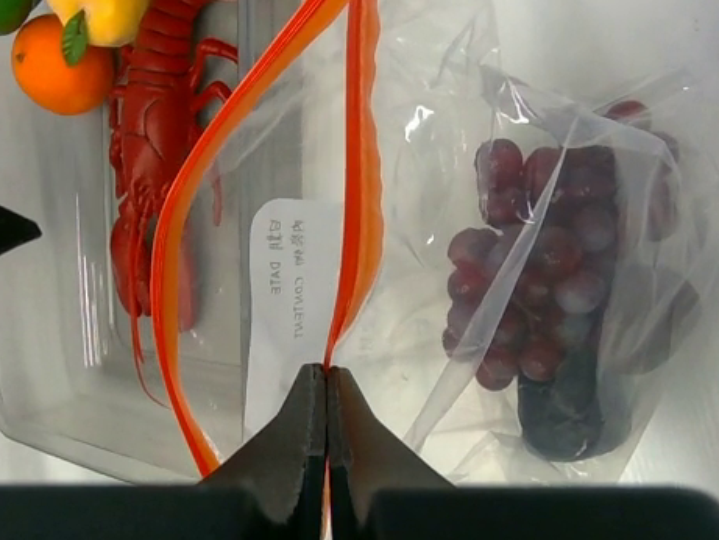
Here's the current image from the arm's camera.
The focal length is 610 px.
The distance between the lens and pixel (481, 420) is 36.0 centimeters.
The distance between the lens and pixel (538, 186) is 30.2 centimeters.
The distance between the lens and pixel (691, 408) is 31.1 centimeters.
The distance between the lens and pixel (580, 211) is 29.6 centimeters.
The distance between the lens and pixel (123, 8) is 43.9 centimeters.
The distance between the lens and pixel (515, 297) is 30.7 centimeters.
